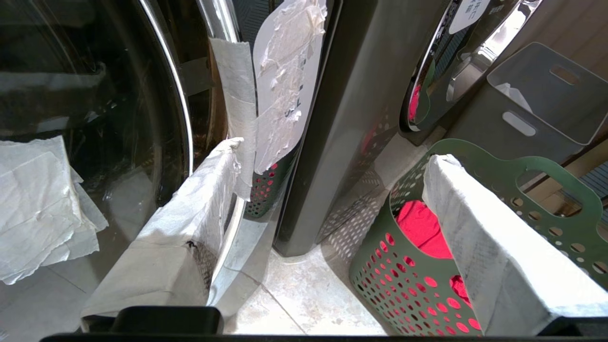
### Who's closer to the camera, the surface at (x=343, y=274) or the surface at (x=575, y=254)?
the surface at (x=575, y=254)

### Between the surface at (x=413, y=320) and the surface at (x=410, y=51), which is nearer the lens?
the surface at (x=410, y=51)

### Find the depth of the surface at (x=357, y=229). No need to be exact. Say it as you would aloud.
seventy-six centimetres

